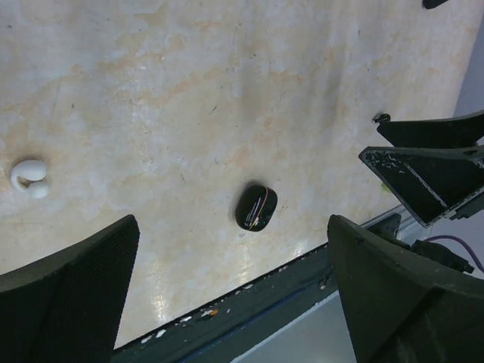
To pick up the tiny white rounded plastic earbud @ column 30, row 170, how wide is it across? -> 0.020 m
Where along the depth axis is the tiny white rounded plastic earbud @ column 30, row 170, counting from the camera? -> 0.217 m
